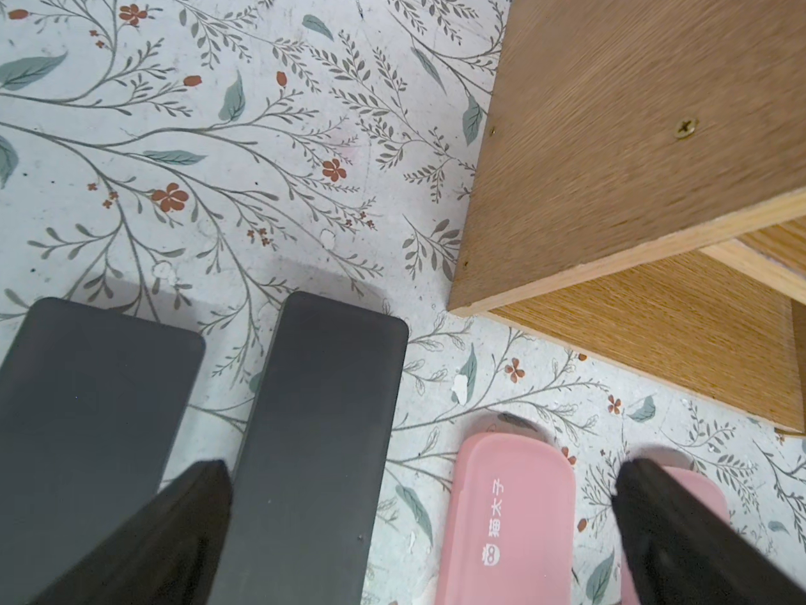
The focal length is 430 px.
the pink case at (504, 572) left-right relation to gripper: right
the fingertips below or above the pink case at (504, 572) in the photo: above
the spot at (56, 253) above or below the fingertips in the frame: above
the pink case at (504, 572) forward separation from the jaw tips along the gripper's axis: 6.7 cm
